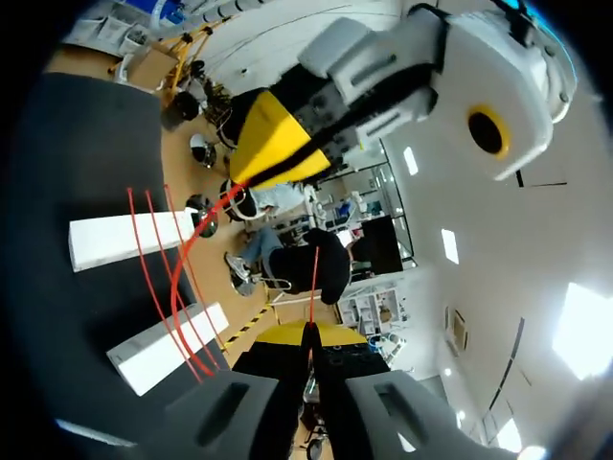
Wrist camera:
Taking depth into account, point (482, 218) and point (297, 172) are 105.0in apart.
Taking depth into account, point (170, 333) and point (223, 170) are 79.8in apart.
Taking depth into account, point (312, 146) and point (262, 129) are 1.0in apart.
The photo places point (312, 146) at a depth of 3.7in.
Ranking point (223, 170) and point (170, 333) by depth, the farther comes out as point (223, 170).
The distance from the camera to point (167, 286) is 14.8in.
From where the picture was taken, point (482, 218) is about 70.4in away.
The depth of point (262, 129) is 3.2in.
